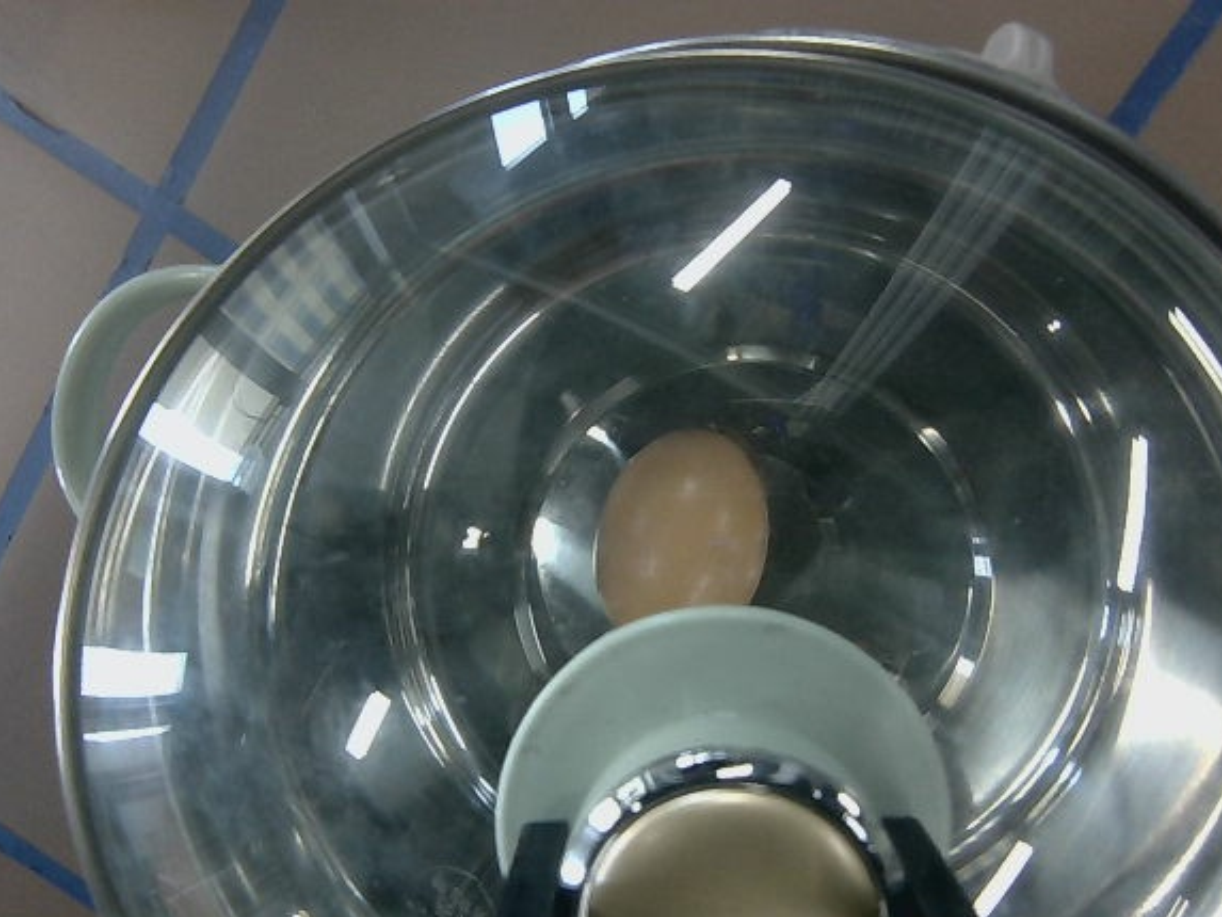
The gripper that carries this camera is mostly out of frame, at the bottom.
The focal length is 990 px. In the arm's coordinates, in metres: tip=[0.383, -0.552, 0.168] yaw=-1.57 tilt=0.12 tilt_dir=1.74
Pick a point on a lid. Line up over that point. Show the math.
Lid: pixel (1016, 393)
Where the gripper would land: (719, 875)
Gap right in the image ≈ 0.071 m
Gap up in the image ≈ 0.077 m
Image right, in the arm's axes = (cos(yaw), sin(yaw)) = (cos(-1.57), sin(-1.57)) = (0.001, -1.000)
Image up, in the arm's axes = (-sin(yaw), cos(yaw)) = (1.000, 0.001)
Move = gap right · image right + gap up · image up = 0.071 · (0.001, -1.000) + 0.077 · (1.000, 0.001) = (0.077, -0.071) m
New position = tip + move = (0.383, -0.552) + (0.077, -0.071) = (0.460, -0.623) m
Length of the move = √(0.077² + (-0.071)²) = 0.105 m
Lined up before the move (within 0.02 m)? 0.105 ≥ 0.02, so no
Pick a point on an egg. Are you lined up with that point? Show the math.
Egg: pixel (685, 512)
Where the gripper would land: (719, 875)
Gap right in the image ≈ -0.012 m
Gap up in the image ≈ 0.047 m
Image right, in the arm's axes = (cos(yaw), sin(yaw)) = (cos(-1.57), sin(-1.57)) = (0.001, -1.000)
Image up, in the arm's axes = (-sin(yaw), cos(yaw)) = (1.000, 0.001)
Move = gap right · image right + gap up · image up = -0.012 · (0.001, -1.000) + 0.047 · (1.000, 0.001) = (0.047, 0.012) m
New position = tip + move = (0.383, -0.552) + (0.047, 0.012) = (0.430, -0.540) m
Length of the move = √(0.047² + 0.012²) = 0.049 m
Lined up (within 0.02 m)? 0.049 ≥ 0.02, so no
